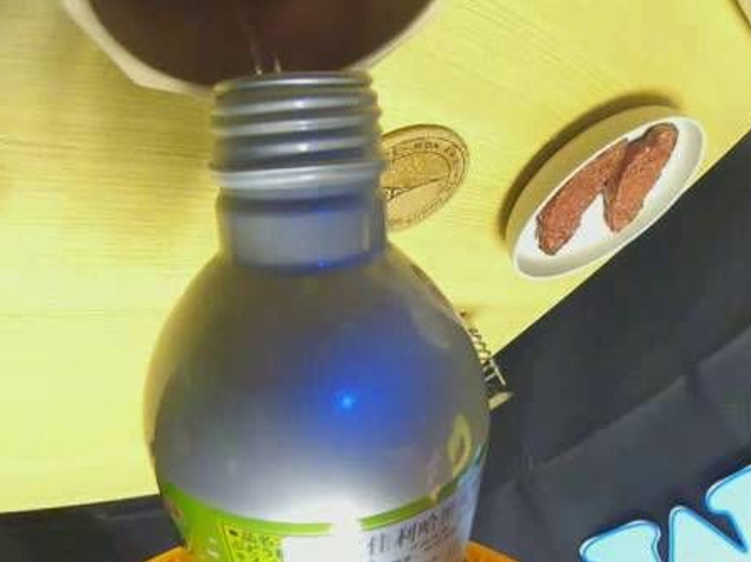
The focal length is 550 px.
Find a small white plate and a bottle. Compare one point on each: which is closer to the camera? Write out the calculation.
Small white plate: pixel (598, 243), depth ≈ 46.5 cm
Bottle: pixel (314, 377), depth ≈ 7.4 cm
Comparison: 7.4 < 46.5
Answer: bottle
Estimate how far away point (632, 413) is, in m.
0.640
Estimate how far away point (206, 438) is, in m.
0.076
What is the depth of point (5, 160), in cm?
19.9
